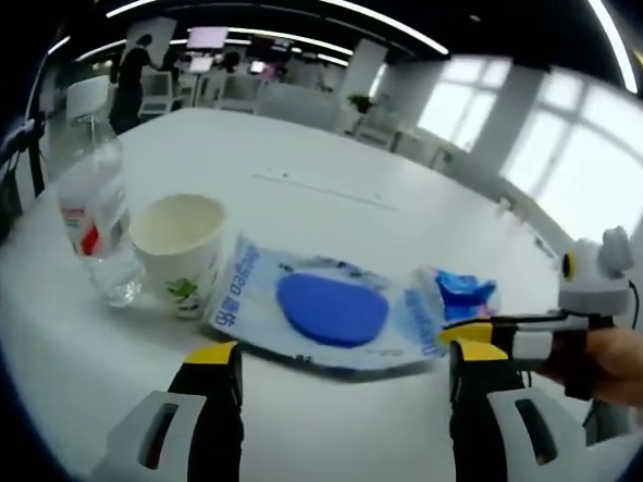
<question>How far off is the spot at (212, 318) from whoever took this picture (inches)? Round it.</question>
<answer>6</answer>
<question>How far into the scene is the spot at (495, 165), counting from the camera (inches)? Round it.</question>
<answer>82</answer>
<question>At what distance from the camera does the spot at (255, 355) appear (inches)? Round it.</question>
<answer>6</answer>
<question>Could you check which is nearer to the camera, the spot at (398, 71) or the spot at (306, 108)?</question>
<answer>spot at (306, 108)</answer>
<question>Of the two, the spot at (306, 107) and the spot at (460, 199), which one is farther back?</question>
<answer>spot at (306, 107)</answer>
